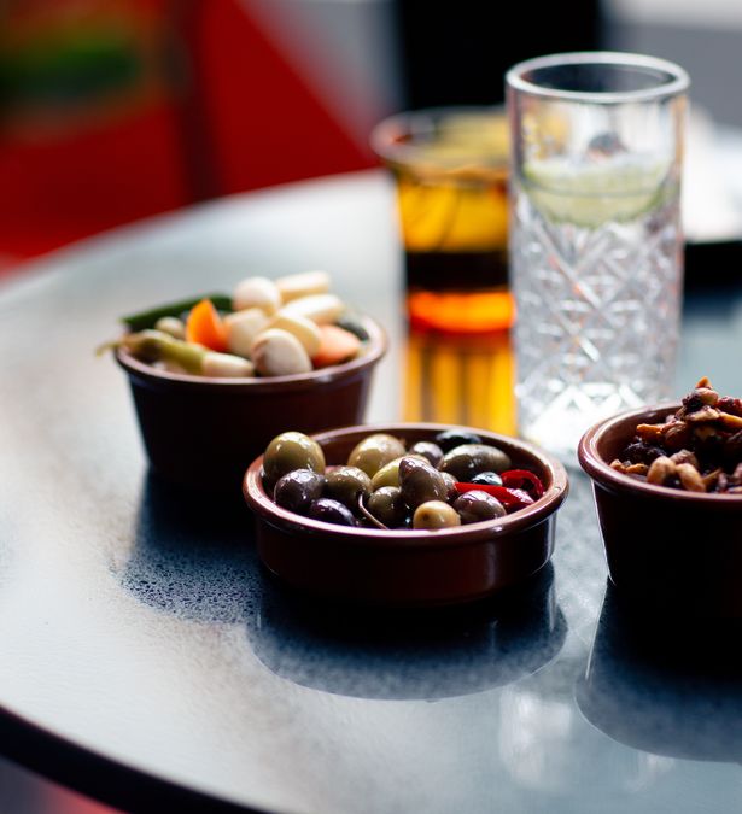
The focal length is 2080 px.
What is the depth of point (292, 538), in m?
0.690
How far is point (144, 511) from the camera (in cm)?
78.1
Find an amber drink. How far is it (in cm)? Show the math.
Pixel: (451, 215)
Opposite edges: (439, 111), (466, 331)
Size in the image = √((466 - 439)² + (331 - 111)²) = 222 px
Real size ≈ 10.1 cm
Distance from the camera = focal length × real size / size in the image = 2080 × 10.1 / 222 = 94.6 cm
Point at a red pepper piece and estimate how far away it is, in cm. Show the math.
Pixel: (501, 495)
Opposite edges: (456, 484), (532, 502)
Size in the image = √((532 - 456)² + (502 - 484)²) = 78 px
Real size ≈ 2.6 cm
Distance from the camera = focal length × real size / size in the image = 2080 × 2.6 / 78 = 69.3 cm
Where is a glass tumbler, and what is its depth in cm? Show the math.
Pixel: (592, 236)
Opposite edges: (567, 461), (603, 52)
Size in the image = √((603 - 567)² + (461 - 52)²) = 411 px
Real size ≈ 16.6 cm
Distance from the camera = focal length × real size / size in the image = 2080 × 16.6 / 411 = 84.0 cm
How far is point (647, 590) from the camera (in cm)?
68.4
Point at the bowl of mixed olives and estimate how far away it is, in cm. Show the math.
Pixel: (404, 513)
Opposite edges: (252, 510), (554, 513)
Size in the image = √((554 - 252)² + (513 - 510)²) = 302 px
Real size ≈ 10.1 cm
Distance from the camera = focal length × real size / size in the image = 2080 × 10.1 / 302 = 69.6 cm
